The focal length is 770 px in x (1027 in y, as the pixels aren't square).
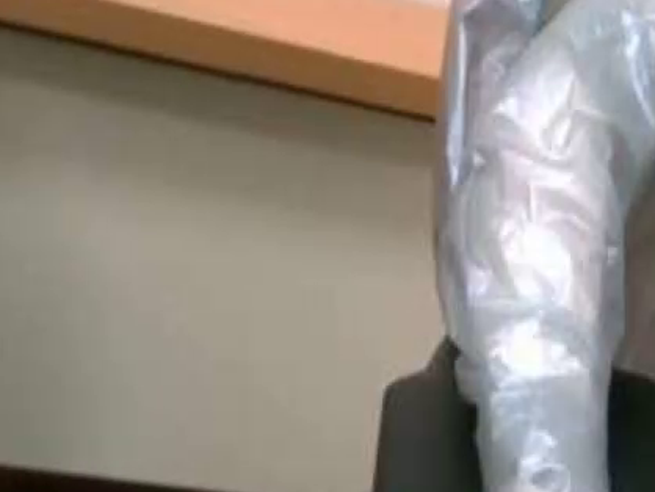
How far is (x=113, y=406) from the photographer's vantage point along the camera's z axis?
0.339m

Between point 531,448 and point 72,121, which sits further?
point 72,121

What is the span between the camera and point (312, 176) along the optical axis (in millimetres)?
312

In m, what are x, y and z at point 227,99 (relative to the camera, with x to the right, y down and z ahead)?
(-0.036, -0.041, 0.305)

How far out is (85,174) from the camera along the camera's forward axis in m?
0.314

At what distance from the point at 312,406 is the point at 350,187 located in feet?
0.252

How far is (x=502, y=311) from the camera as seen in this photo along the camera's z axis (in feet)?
0.358

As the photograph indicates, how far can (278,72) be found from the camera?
29.4 centimetres

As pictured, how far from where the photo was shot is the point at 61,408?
340 mm

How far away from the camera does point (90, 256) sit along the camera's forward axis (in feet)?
1.059

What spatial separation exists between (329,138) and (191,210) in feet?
0.194

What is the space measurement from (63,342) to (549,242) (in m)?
0.265

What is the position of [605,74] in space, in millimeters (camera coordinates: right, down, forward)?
(43, -20, 115)

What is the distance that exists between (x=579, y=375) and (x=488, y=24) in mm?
54

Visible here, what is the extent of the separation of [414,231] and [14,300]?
0.534 feet

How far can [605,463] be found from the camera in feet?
0.341

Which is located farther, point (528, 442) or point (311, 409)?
point (311, 409)

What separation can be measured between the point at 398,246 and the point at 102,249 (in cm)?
11.8

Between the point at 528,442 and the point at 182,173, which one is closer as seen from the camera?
the point at 528,442

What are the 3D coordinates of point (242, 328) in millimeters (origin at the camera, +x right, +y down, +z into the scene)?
(-35, 27, 330)

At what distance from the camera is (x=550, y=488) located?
0.324 feet
